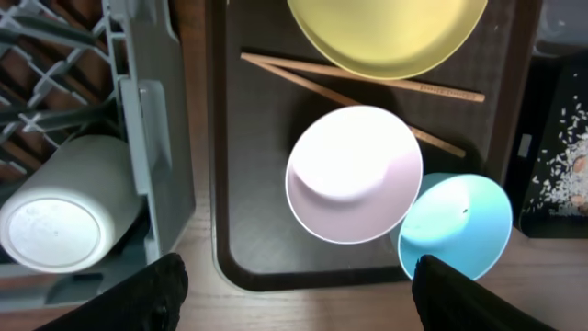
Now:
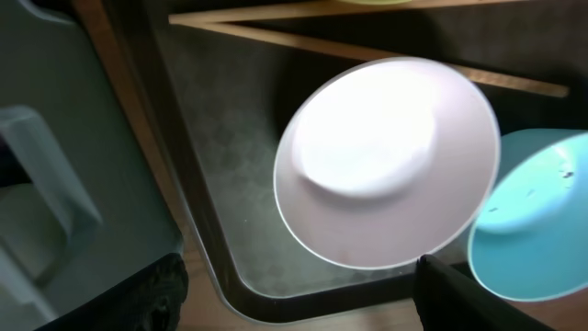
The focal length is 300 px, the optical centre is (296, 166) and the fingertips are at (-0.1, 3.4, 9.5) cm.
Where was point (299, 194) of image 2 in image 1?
[294, 187]
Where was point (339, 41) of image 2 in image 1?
[339, 93]
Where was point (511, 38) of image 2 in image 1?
[436, 115]
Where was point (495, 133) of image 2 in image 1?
[421, 171]
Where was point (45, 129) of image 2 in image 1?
[162, 99]
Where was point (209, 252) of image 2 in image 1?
[217, 223]
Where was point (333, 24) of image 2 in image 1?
[337, 82]
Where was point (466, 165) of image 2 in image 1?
[401, 187]
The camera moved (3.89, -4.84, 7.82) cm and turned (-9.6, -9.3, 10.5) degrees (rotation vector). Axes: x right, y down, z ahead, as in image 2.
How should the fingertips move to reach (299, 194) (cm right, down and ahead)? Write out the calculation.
Same point in image 1: (294, 187)
Lens distortion: small
Without the rotation = (294, 187) rotated by (9.6, 9.3, -10.5) degrees = (342, 132)
Shift in y = 132 - 194 = -62 px
Pixels from centre = 132 - 166 = -34 px
Depth = (focal length * move down - pixels from centre * move ahead) / shift = (300 * (-4.84) - (-34) * 7.82) / (-62) = (-1452 - (-265.88)) / (-62) = -1186.12 / (-62) = 19.1 cm
Right of the camera = (x - centre x) * depth / focal length = (299 - 296) * 19.1 / 300 = 0.2 cm
Down from the camera = (y - centre y) * depth / focal length = (194 - 166) * 19.1 / 300 = 1.8 cm
From the fingertips = (right, down, depth) - fingertips = (0.2, 1.8, 19.1) - (-0.1, 3.4, 9.5) = (0.3, -1.6, 9.6) cm
Between the fingers? no
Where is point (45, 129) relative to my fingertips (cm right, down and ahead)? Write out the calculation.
Same point in image 1: (162, 99)
Lens distortion: small
Without the rotation = (162, 99) rotated by (9.6, 9.3, -10.5) degrees = (198, 71)
Shift in x = 198 - 45 = 153 px
Pixels from centre = 198 - 296 = -98 px
Depth = (focal length * move right - pixels from centre * move ahead) / shift = (300 * 3.89 - (-98) * 7.82) / 153 = (1167 - (-766.36)) / 153 = 1933.36 / 153 = 12.6 cm
Right of the camera ~ -10.7 cm
Down from the camera ~ -1.6 cm
From the fingertips = (right, down, depth) - fingertips = (-10.7, -1.6, 12.6) - (-0.1, 3.4, 9.5) = (-10.6, -5.0, 3.1) cm
Between the fingers? no
